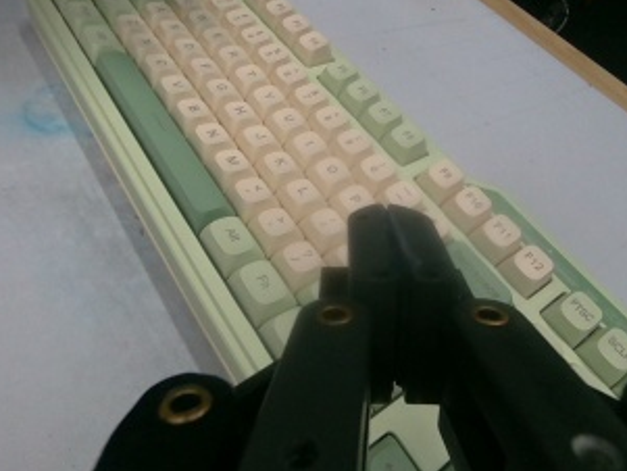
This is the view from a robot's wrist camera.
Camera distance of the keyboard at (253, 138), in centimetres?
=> about 21.2 cm
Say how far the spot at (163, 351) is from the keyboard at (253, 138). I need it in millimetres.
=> about 100 mm
